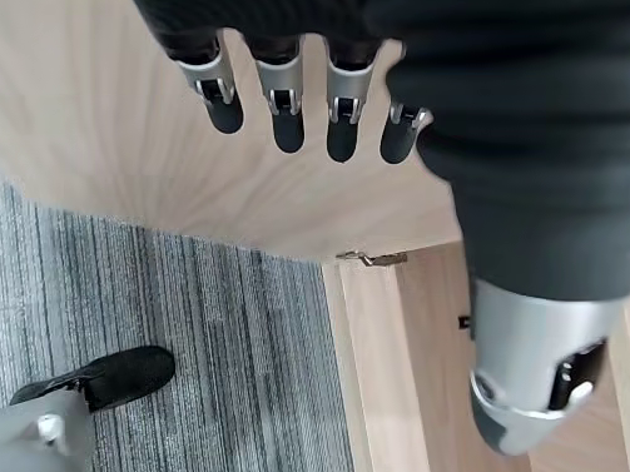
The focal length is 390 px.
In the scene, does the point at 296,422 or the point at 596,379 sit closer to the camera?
the point at 596,379

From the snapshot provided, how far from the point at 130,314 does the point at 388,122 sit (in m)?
0.487

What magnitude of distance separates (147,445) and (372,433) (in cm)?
32.1

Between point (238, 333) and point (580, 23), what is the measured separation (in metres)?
0.587

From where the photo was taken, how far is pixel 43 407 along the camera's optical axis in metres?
0.322

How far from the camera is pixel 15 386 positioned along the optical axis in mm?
460

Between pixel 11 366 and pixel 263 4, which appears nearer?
pixel 263 4

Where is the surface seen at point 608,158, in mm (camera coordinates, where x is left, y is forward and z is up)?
(-37, 51, 10)

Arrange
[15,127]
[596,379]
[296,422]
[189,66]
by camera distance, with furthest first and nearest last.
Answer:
[296,422]
[15,127]
[189,66]
[596,379]

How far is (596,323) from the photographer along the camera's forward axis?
64 mm

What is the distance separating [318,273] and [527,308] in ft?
1.948

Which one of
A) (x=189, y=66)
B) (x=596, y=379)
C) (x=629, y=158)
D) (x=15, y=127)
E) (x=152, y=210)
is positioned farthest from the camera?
(x=152, y=210)

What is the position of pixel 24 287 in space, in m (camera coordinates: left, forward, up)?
(0.357, 0.479, -0.064)

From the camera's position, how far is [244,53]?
0.561 feet

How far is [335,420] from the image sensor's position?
0.634 meters

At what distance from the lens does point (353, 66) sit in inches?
5.36

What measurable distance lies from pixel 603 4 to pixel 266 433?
0.643 m

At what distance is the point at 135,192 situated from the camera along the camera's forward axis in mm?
385

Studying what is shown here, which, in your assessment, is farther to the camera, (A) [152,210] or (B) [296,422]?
(B) [296,422]

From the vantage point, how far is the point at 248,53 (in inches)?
6.74

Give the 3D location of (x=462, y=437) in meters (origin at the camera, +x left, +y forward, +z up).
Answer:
(-0.245, 0.635, -0.335)

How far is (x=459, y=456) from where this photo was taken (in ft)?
2.062
